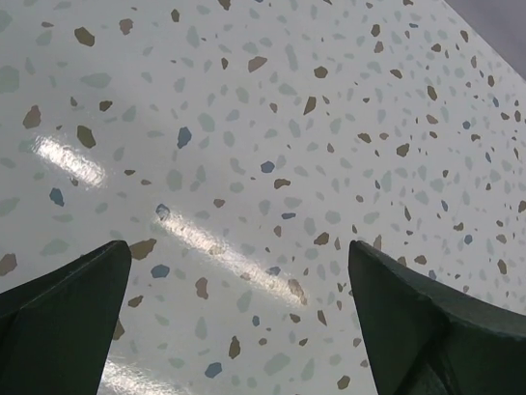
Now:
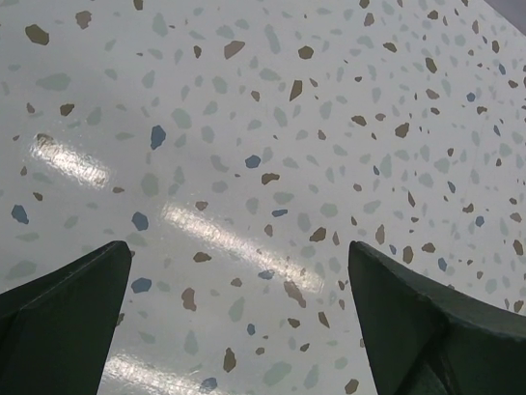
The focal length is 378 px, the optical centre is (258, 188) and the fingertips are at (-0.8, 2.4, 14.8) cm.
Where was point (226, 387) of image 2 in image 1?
[230, 373]
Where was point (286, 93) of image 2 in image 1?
[300, 107]
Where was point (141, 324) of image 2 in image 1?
[157, 307]
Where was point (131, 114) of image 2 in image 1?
[162, 115]
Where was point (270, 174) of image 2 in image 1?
[282, 179]
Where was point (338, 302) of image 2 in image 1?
[336, 303]
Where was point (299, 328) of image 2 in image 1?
[299, 324]
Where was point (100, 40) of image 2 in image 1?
[139, 45]
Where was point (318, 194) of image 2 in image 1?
[323, 202]
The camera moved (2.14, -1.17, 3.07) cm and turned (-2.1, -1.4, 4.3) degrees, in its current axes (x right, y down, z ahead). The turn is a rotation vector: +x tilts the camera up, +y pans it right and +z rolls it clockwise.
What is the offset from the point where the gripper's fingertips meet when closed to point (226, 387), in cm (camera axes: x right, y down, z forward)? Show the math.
In image 1: (230, 373)
Lens distortion: small
Without the rotation = (230, 373) rotated by (2.1, 1.4, -4.3) degrees = (253, 357)
Disparity in y = 357 − 387 = -30 px
Pixels from centre = 357 − 188 = 169 px
Depth = (focal length × move down − pixels from centre × move ahead) / disparity = (378 × (-1.17) − 169 × 3.07) / (-30) = (-442.26 − 518.83) / (-30) = -961.09 / (-30) = 32.0 cm
Right of the camera ≈ -2.7 cm
Down from the camera ≈ 17.0 cm
Offset = (right, down, depth) − fingertips = (-2.7, 17.0, 32.0) − (-0.8, 2.4, 14.8) = (-1.9, 14.6, 17.2) cm
Is that point where the fingertips would close? no
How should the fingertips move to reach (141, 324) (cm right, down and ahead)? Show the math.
In image 1: (157, 307)
Lens distortion: small
Without the rotation = (157, 307) rotated by (2.1, 1.4, -4.3) degrees = (176, 298)
Disparity in x = 176 − 141 = 35 px
Pixels from centre = 176 − 258 = -82 px
Depth = (focal length × move right − pixels from centre × move ahead) / disparity = (378 × 2.14 − (-82) × 3.07) / 35 = (808.92 − (-251.74)) / 35 = 1060.66 / 35 = 30.3 cm
Right of the camera ≈ -9.5 cm
Down from the camera ≈ 11.0 cm
Offset = (right, down, depth) − fingertips = (-9.5, 11.0, 30.3) − (-0.8, 2.4, 14.8) = (-8.7, 8.6, 15.5) cm
Is that point where the fingertips would close? no
